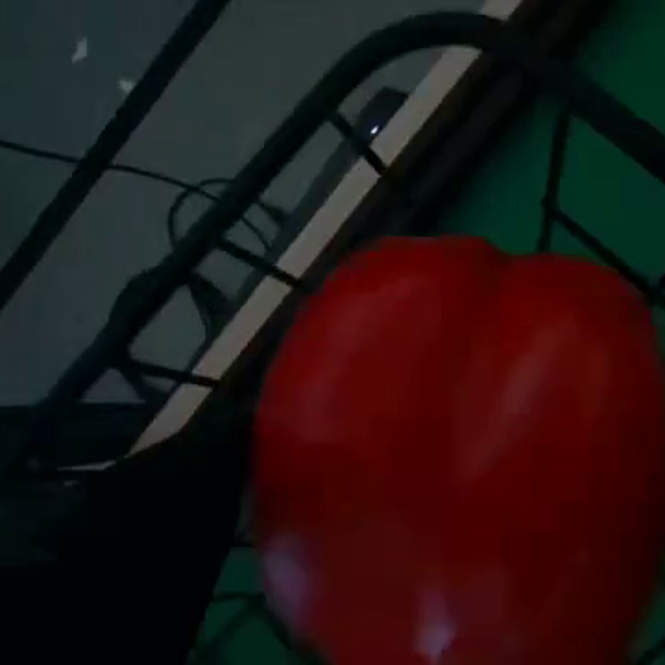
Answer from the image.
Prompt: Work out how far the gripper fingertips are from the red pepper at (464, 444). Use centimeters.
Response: ~2.4 centimeters

